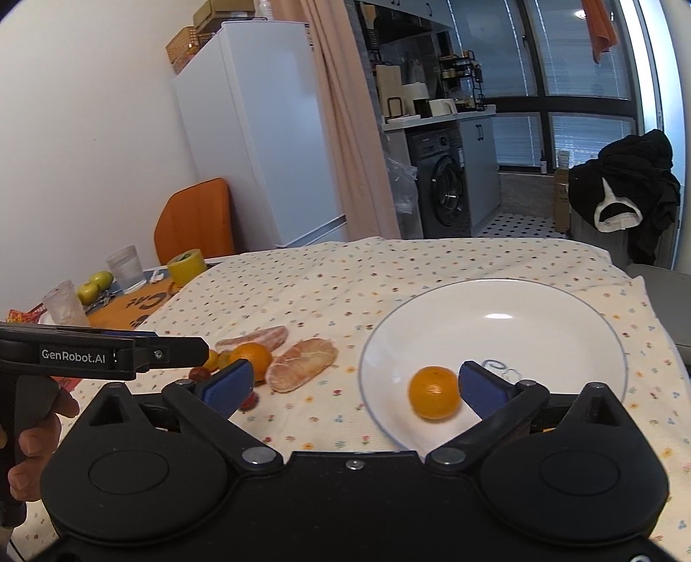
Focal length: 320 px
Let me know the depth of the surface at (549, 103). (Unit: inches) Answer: 75.8 inches, roughly.
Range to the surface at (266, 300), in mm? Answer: The depth is 455 millimeters.
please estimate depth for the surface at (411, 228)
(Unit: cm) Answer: Looks like 168.0 centimeters.
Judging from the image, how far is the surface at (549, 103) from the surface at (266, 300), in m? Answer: About 2.672 meters, straight-line.
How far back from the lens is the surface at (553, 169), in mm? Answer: I'd estimate 2153 millimeters.
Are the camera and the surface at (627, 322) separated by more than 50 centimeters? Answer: No.
